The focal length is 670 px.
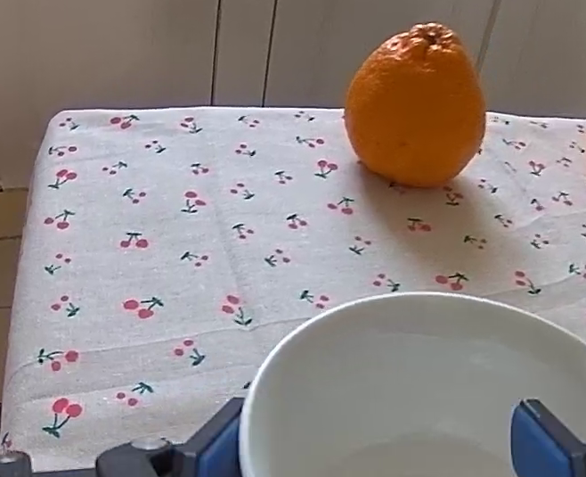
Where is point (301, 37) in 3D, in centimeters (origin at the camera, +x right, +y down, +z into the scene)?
(0.8, -32.1, 103.1)

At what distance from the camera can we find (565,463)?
0.103m

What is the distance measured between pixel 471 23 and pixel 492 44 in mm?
65

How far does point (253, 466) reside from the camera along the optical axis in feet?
0.418

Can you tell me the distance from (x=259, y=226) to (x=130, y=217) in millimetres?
68

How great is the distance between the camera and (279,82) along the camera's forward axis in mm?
1075

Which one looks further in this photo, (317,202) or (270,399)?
(317,202)

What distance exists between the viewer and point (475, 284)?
0.331 meters

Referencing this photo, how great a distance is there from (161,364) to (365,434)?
0.399 feet

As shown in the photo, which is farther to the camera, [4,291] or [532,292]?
[4,291]

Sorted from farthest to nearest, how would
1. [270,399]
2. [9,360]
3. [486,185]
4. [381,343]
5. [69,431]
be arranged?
[486,185] → [9,360] → [69,431] → [381,343] → [270,399]

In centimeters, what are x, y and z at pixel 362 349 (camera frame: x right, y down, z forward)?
(1.8, 2.9, 17.4)

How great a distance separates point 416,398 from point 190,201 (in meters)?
0.206

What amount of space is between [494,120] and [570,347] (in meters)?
0.332

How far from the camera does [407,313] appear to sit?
17.9 centimetres

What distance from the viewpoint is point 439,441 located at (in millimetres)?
176

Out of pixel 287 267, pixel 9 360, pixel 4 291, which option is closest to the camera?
pixel 9 360

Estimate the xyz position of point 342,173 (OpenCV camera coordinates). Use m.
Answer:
(0.029, -0.039, 0.394)

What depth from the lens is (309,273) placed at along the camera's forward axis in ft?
1.057

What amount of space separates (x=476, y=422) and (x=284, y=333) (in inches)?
4.96

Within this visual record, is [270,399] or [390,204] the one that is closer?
[270,399]

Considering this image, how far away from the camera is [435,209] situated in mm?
378

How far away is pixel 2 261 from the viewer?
1100 mm
